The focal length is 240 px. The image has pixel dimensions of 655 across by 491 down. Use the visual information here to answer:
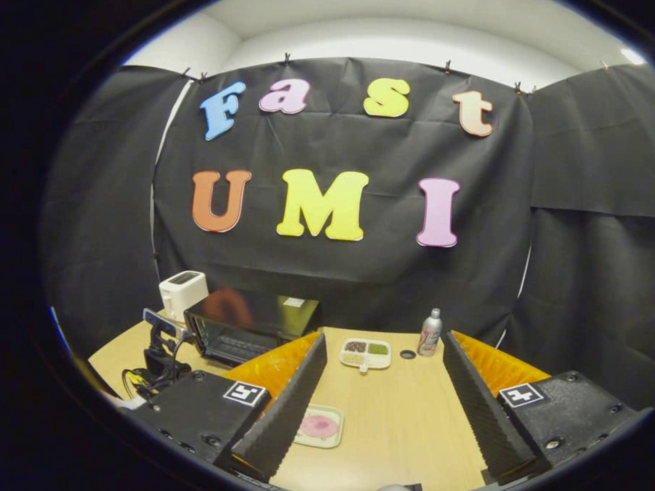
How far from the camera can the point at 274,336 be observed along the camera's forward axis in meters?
0.473

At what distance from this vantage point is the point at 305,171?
86.3cm

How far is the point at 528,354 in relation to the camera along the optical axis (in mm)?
509

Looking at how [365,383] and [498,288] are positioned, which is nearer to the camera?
[365,383]

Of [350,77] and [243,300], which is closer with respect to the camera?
[243,300]

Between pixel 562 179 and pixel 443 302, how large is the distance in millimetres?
723

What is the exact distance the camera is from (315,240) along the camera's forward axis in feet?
2.898

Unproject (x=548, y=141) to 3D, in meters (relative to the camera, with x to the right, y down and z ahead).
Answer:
(0.842, -0.501, 0.509)

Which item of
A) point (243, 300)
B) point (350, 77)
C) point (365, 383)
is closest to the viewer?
point (365, 383)

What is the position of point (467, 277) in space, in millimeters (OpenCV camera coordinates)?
(526, 140, 755)

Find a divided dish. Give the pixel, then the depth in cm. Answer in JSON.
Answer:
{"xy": [366, 354], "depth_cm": 63.6}

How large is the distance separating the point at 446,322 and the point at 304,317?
592mm

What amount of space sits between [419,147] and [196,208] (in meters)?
0.980

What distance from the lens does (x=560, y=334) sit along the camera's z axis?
15.37 inches

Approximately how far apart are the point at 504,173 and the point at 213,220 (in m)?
1.238

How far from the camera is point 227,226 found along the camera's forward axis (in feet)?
3.082

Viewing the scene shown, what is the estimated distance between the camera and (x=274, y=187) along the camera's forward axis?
2.939 feet

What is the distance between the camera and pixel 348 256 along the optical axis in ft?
2.821
